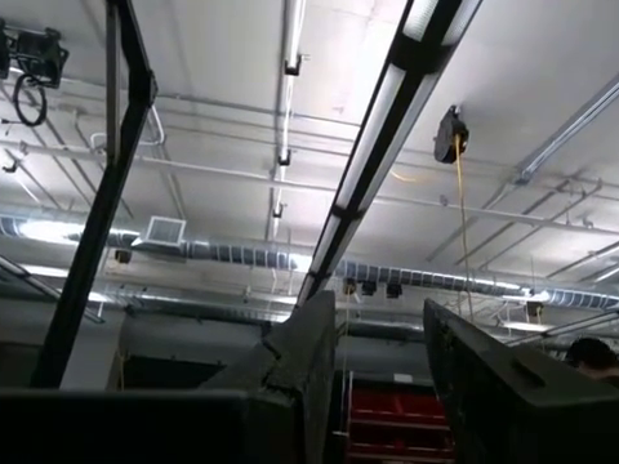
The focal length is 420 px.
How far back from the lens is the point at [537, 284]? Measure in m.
The point at [537, 284] sits 4.125 m from the camera.
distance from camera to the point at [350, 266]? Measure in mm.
Looking through the camera, the point at [350, 266] is about 4158 mm away.
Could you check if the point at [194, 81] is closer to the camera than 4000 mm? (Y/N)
Y
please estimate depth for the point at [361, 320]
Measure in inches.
The point at [361, 320] sits 187.5 in from the camera.
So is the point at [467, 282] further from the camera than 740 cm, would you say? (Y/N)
N
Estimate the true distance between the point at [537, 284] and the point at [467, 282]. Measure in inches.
From the point at [537, 284] to the point at [467, 282] it is 28.7 in.
